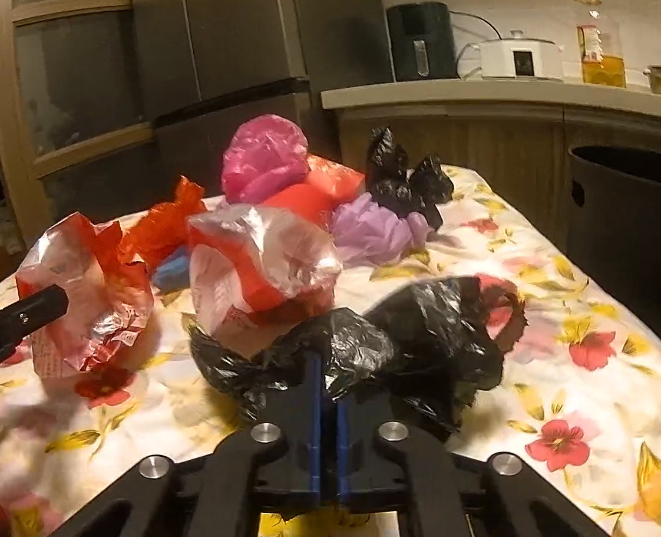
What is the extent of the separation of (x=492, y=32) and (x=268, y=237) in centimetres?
136.0

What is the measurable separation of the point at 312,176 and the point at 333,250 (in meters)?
0.177

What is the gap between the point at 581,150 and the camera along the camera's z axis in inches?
12.97

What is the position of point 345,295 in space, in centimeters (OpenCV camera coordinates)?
(1.0, 1.8, 24.3)

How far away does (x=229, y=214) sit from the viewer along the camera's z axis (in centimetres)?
19.5

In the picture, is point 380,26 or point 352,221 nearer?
point 352,221

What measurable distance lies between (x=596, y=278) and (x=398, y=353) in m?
0.264

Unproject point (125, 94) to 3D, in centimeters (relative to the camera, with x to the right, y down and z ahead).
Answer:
(-82.4, -70.6, 118.1)

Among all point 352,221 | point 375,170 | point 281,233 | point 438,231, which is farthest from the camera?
point 438,231

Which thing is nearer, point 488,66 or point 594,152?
point 594,152

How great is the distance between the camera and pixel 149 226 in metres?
0.291

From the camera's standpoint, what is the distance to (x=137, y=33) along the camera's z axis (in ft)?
3.375

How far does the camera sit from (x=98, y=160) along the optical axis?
3.649 feet

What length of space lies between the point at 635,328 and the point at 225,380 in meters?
0.248

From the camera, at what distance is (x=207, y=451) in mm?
155

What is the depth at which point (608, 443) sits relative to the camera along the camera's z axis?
116mm

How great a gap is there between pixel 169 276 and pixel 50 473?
183mm

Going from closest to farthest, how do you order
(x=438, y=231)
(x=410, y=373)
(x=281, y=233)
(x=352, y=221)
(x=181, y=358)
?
(x=410, y=373)
(x=281, y=233)
(x=181, y=358)
(x=352, y=221)
(x=438, y=231)

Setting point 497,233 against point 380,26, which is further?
point 380,26

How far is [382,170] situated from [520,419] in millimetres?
234

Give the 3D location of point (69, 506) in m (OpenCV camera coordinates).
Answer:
(-0.126, 0.114, 0.112)

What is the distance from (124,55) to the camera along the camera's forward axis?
1.118 m

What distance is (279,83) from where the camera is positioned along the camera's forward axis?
0.859 metres
